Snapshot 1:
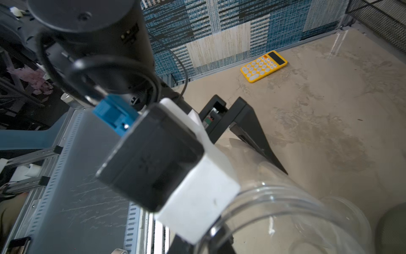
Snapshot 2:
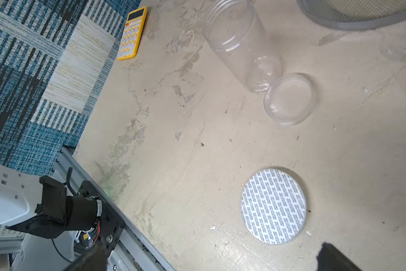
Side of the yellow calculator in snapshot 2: left.
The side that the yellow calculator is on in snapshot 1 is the right.
